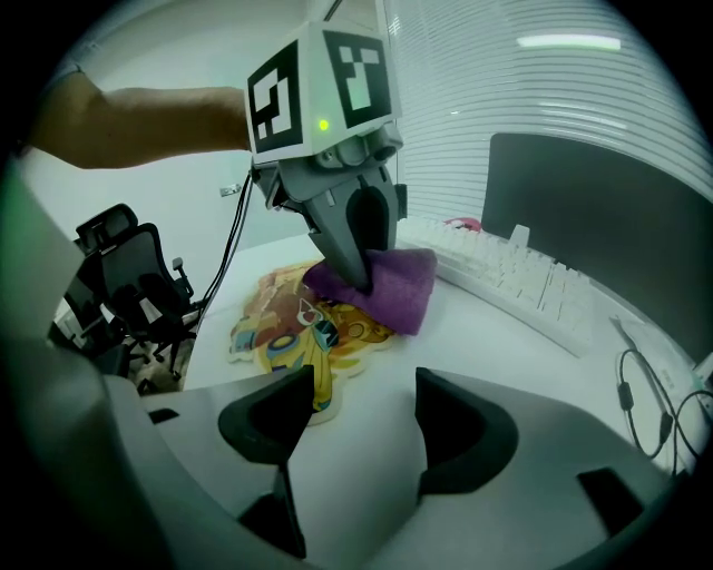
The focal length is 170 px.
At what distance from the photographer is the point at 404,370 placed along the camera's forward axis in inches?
4.46

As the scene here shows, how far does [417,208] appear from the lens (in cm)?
59.9

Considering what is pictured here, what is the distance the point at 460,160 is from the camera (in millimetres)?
375

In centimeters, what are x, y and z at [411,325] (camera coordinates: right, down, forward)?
(4.1, 3.1, 12.4)

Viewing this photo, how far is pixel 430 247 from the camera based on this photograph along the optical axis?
0.762 feet

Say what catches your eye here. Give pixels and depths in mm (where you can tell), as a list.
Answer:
- black office chair (121,278)
- purple cloth (393,283): 134 mm

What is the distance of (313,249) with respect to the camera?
0.340 m

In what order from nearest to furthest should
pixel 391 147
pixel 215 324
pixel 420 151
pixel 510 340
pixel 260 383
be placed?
pixel 260 383 < pixel 391 147 < pixel 510 340 < pixel 215 324 < pixel 420 151

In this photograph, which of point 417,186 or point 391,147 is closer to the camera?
point 391,147

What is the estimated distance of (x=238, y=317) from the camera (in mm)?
170

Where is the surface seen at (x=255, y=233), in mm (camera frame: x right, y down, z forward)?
(-912, -457, 1317)

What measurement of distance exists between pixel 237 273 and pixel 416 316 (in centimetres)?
31.4

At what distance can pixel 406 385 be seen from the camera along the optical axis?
0.103 meters

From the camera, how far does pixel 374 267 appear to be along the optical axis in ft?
0.482

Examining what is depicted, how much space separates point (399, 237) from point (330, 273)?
153mm

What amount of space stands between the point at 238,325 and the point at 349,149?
0.194 m

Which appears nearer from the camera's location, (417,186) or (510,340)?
(510,340)

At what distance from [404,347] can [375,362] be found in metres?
0.027
